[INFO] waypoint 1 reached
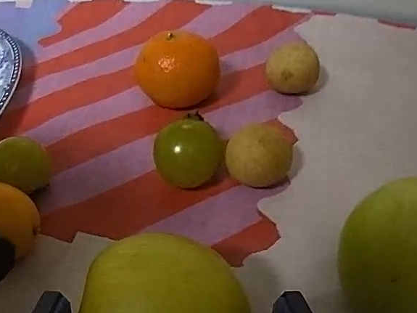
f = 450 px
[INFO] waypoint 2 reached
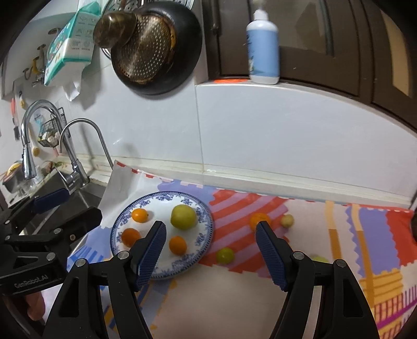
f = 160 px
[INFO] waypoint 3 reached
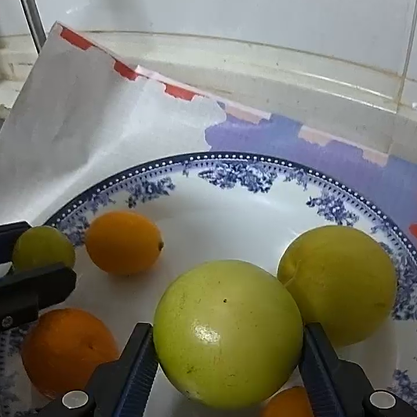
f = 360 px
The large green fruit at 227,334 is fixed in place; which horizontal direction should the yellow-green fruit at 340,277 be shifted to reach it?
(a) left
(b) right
(a)
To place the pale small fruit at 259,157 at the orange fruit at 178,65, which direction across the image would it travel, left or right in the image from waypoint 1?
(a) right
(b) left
(b)
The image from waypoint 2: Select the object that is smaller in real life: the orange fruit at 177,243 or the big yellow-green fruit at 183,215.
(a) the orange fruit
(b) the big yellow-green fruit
(a)
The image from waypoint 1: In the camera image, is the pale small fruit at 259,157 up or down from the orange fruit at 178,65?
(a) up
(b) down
(b)
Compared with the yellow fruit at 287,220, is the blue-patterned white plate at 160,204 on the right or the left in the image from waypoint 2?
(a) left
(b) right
(a)
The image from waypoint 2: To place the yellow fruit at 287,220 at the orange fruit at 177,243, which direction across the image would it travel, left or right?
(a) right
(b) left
(b)
